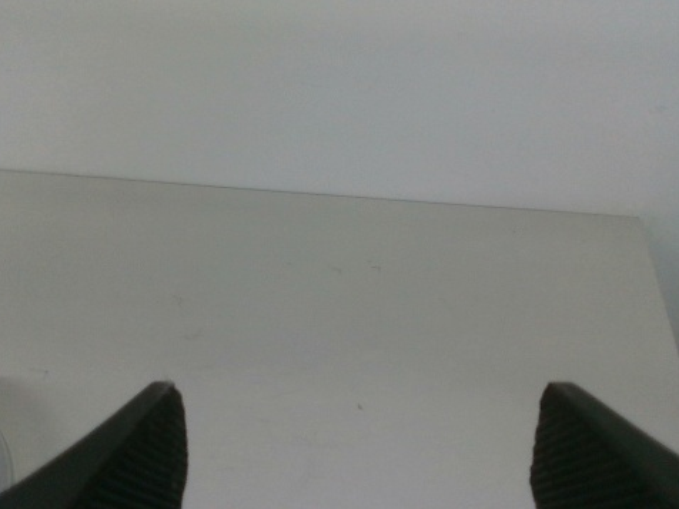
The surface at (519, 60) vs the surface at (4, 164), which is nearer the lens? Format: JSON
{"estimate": "surface at (519, 60)"}
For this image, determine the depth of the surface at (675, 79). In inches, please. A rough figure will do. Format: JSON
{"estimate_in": 20}
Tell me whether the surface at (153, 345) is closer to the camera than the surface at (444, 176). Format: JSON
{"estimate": true}
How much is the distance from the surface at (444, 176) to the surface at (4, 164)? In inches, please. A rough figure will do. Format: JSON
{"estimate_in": 17}
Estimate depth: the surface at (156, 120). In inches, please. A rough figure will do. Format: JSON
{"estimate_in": 23}
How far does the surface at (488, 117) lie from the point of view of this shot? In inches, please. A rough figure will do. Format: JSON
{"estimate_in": 22}
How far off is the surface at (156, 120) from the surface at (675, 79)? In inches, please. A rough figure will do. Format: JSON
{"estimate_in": 17}
